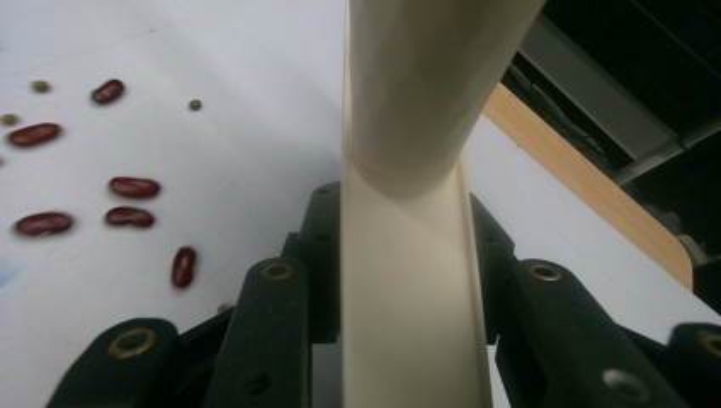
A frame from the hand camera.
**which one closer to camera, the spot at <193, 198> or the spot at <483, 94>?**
The spot at <483, 94>.

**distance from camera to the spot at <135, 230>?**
5.6 inches.

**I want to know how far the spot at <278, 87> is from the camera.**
8.2 inches.

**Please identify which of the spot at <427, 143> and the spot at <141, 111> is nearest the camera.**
The spot at <427, 143>.

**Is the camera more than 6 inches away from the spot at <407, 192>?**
Nope.

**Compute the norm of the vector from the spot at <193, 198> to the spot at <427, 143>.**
4.6 inches.

